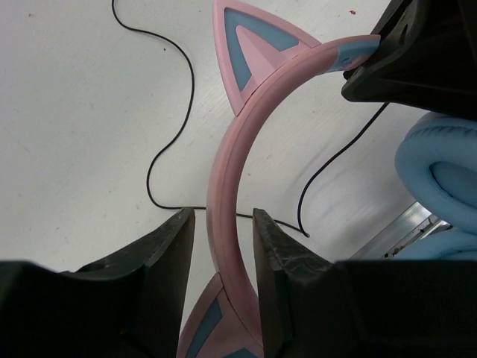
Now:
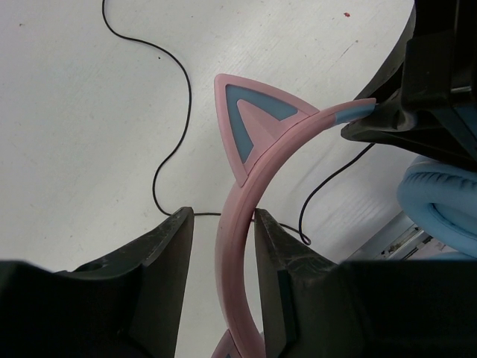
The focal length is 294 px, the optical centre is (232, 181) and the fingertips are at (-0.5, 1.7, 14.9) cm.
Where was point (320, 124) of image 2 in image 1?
[322, 57]
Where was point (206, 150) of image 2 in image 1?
[205, 141]
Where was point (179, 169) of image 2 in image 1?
[176, 160]
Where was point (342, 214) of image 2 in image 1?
[343, 208]
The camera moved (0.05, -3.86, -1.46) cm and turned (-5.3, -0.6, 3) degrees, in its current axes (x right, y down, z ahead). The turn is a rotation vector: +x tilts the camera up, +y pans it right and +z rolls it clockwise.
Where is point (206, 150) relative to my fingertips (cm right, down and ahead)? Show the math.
In image 1: (205, 141)
Lens distortion: small
With the camera's turn undone = (205, 141) rotated by (5.3, 0.6, -3) degrees = (205, 114)
Shift in y = 114 − 150 = -36 px
Pixels from centre = 114 − 181 = -67 px
Depth = (focal length × move down − pixels from centre × move ahead) / shift = (294 × (-3.86) − (-67) × (-1.46)) / (-36) = (-1134.84 − 97.82) / (-36) = -1232.66 / (-36) = 34.2 cm
Right of the camera = (x − centre x) × depth / focal length = (206 − 232) × 34.2 / 294 = -3.0 cm
Down from the camera = (y − centre y) × depth / focal length = (150 − 181) × 34.2 / 294 = -3.6 cm
From the fingertips = (right, down, depth) − fingertips = (-3.0, -3.6, 34.2) − (-0.5, 1.7, 14.9) = (-2.5, -5.3, 19.3) cm
Between the fingers? no
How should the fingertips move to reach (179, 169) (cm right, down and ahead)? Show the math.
In image 1: (176, 160)
Lens distortion: small
With the camera's turn undone = (176, 160) rotated by (5.3, 0.6, -3) degrees = (177, 135)
Shift in y = 135 − 169 = -34 px
Pixels from centre = 135 − 181 = -46 px
Depth = (focal length × move down − pixels from centre × move ahead) / shift = (294 × (-3.86) − (-46) × (-1.46)) / (-34) = (-1134.84 − 67.16) / (-34) = -1202 / (-34) = 35.4 cm
Right of the camera = (x − centre x) × depth / focal length = (179 − 232) × 35.4 / 294 = -6.4 cm
Down from the camera = (y − centre y) × depth / focal length = (169 − 181) × 35.4 / 294 = -1.4 cm
From the fingertips = (right, down, depth) − fingertips = (-6.4, -1.4, 35.4) − (-0.5, 1.7, 14.9) = (-5.9, -3.1, 20.5) cm
Between the fingers? no
